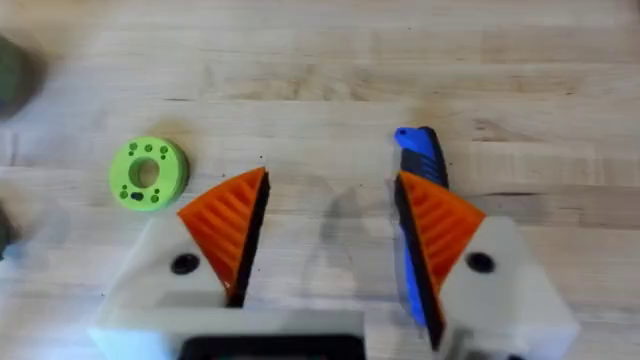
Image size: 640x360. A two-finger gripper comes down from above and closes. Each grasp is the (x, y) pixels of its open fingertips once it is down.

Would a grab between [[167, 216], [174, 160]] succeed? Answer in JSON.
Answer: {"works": false, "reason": "finger_hits_object"}

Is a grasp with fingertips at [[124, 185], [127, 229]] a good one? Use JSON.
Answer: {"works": false, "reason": "finger_hits_object"}

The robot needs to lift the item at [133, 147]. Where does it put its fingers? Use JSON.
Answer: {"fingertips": [[152, 173], [166, 132]]}

